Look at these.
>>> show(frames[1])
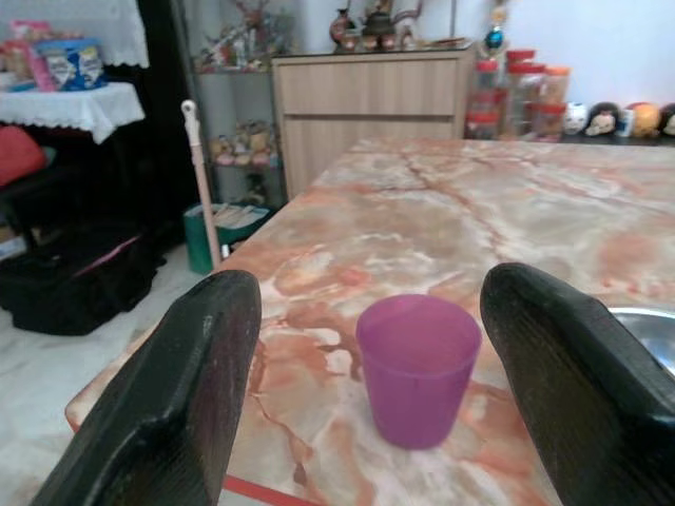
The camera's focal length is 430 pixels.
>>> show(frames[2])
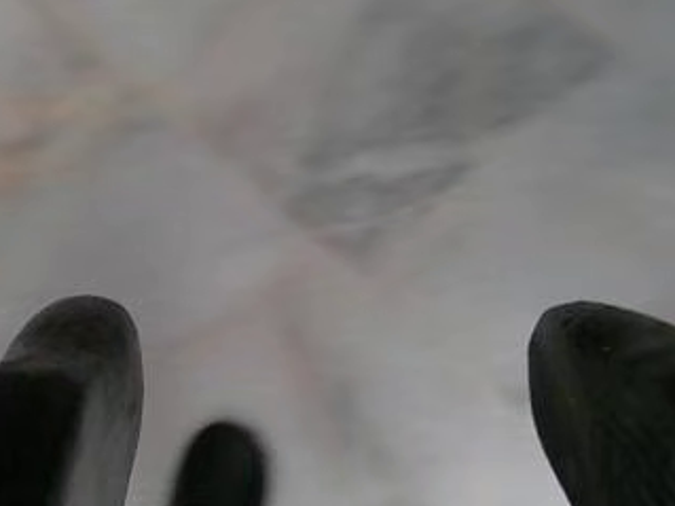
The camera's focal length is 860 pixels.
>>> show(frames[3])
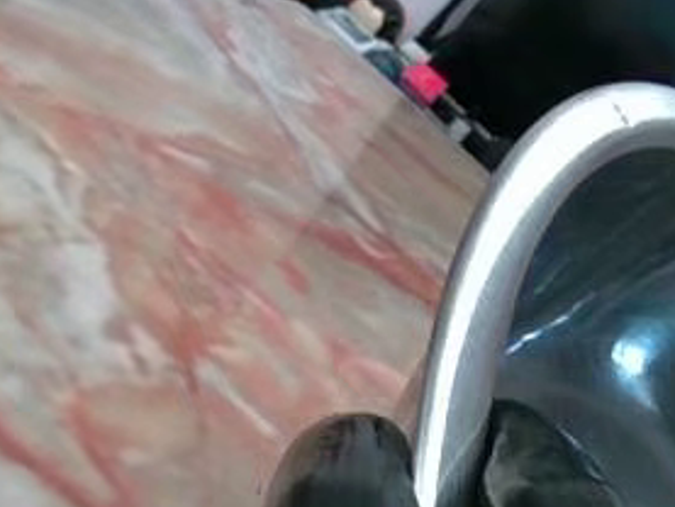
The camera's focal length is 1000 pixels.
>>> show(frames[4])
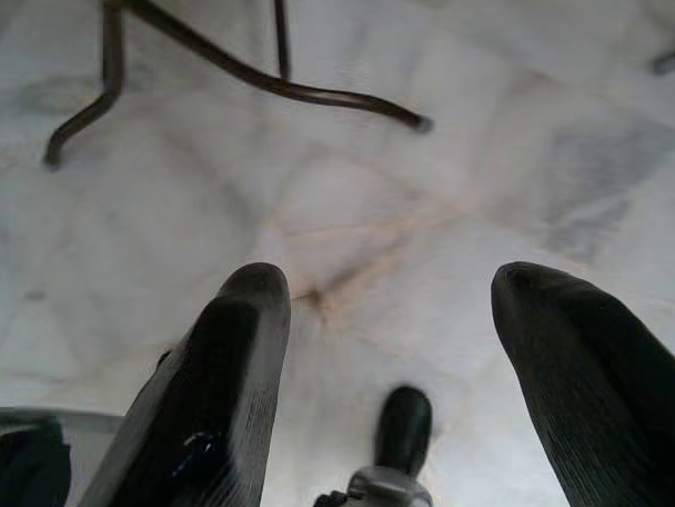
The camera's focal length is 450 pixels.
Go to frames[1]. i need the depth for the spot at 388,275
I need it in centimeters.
46.7 centimeters
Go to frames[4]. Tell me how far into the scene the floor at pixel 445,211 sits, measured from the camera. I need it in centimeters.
68.1 centimeters
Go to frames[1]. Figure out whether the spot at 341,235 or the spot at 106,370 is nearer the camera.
The spot at 106,370
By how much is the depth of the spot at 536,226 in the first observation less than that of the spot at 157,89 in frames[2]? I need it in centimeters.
11.1 centimeters
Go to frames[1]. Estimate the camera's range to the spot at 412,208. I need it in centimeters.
63.1 centimeters
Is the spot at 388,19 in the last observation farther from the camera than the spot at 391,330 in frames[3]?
Yep
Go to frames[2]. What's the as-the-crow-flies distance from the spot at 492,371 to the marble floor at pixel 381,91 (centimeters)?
22.4 centimeters
